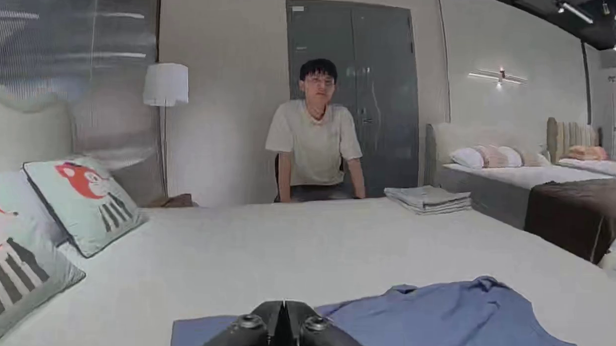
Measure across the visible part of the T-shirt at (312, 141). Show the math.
True size ~ 49.2 cm
Endpoints: (266, 142), (357, 141)
Size in pixels = sqrt((357 - 266)**2 + (142 - 141)**2) = 91 px
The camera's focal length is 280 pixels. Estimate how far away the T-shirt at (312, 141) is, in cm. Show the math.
Distance = focal length * true size / size in pixels = 280 * 49.2 / 91 = 151.4 cm
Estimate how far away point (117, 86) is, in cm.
181.8
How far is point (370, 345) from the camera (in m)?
0.39
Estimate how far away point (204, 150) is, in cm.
271.6
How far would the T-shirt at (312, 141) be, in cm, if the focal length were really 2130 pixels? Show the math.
Distance = focal length * true size / size in pixels = 2130 * 49.2 / 91 = 1151.6 cm
